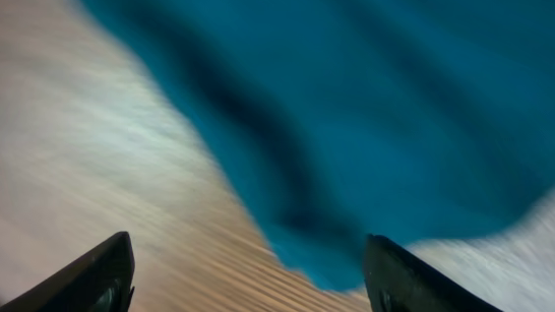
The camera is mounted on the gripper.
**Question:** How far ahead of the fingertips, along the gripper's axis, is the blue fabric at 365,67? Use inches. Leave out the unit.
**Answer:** 1.7

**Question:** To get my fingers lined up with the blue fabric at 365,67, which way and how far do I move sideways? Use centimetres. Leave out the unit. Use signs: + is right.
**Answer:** 3.8

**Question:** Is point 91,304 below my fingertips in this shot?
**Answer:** yes

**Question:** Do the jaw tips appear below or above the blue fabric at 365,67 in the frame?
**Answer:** below

